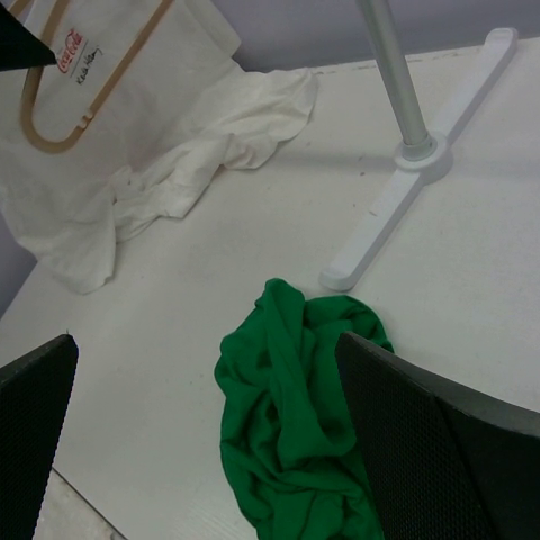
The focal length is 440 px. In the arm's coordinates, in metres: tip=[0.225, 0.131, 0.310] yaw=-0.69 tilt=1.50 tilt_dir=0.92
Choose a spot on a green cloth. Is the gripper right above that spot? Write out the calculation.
Green cloth: at (294, 467)
Spot straight below the gripper: (405, 480)
Offset right in the picture ≈ -0.073 m
Offset up in the picture ≈ 0.008 m
Picture right, in the arm's axes = (cos(yaw), sin(yaw)) = (cos(-0.69), sin(-0.69)) = (0.771, -0.637)
Picture up, in the arm's axes = (-sin(yaw), cos(yaw)) = (0.637, 0.771)
Move = offset right · picture right + offset up · picture up = -0.073 · (0.771, -0.637) + 0.008 · (0.637, 0.771) = (-0.051, 0.053) m
Goal = tip + move = (0.225, 0.131) + (-0.051, 0.053) = (0.174, 0.184) m
Length of the move = √((-0.051)² + 0.053²) = 0.074 m
Lined up (within 0.02 m)? 0.074 ≥ 0.02, so no
